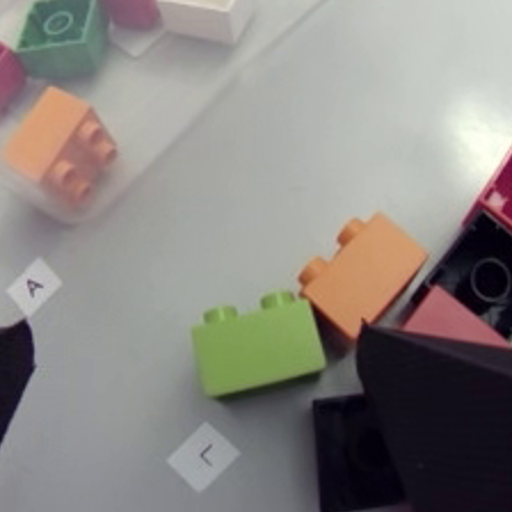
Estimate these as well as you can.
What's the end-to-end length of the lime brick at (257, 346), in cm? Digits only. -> 3.2
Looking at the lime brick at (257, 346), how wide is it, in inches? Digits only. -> 0.8
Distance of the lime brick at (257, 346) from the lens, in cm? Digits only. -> 12.6
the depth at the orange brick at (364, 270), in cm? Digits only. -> 12.9
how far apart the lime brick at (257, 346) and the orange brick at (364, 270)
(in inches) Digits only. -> 1.3
